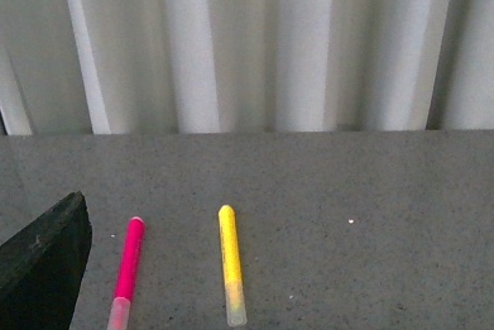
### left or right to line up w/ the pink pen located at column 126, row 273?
Horizontally, the pink pen located at column 126, row 273 is offset from the gripper to the left.

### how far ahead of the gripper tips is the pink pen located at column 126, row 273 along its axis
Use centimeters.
The pink pen located at column 126, row 273 lies ahead of the gripper tips, along the gripper axis, by 22.9 cm.

